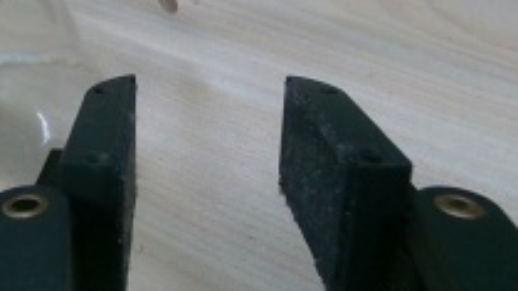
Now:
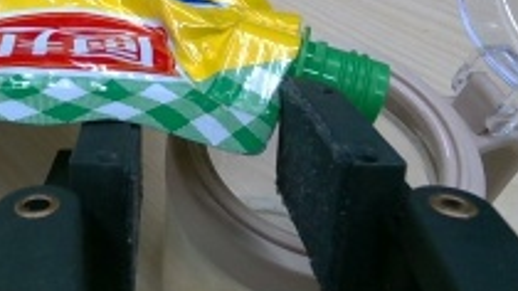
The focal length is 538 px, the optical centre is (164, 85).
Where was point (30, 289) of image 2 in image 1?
on the gripper
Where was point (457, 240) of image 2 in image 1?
on the gripper
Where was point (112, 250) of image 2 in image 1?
on the gripper
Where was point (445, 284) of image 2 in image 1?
on the gripper
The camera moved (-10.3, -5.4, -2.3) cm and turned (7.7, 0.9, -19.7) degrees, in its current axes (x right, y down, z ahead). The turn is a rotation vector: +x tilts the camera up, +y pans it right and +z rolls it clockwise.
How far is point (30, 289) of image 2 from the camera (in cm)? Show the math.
In image 1: it moves with the camera, so can't triangulate
Estimated depth: about 5.5 cm
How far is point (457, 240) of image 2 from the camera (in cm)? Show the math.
In image 1: it moves with the camera, so can't triangulate
Estimated depth: about 6.2 cm
